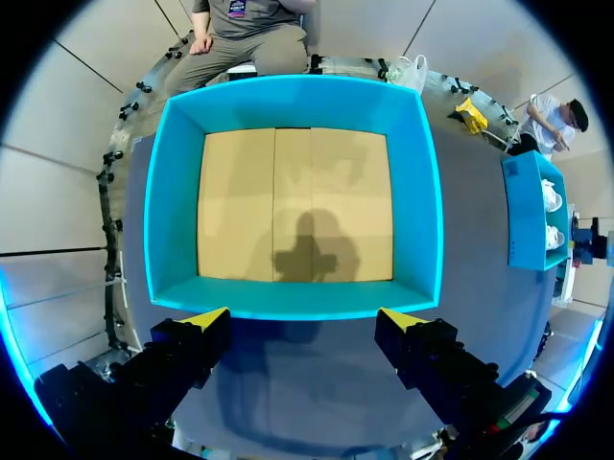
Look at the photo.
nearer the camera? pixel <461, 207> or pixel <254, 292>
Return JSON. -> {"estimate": "pixel <254, 292>"}
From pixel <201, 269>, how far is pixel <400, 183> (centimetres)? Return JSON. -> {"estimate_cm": 38.2}
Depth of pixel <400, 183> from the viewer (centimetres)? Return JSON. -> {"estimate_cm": 30.4}
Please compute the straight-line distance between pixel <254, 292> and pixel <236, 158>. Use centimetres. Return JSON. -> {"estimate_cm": 23.6}
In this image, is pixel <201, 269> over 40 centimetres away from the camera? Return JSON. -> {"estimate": false}
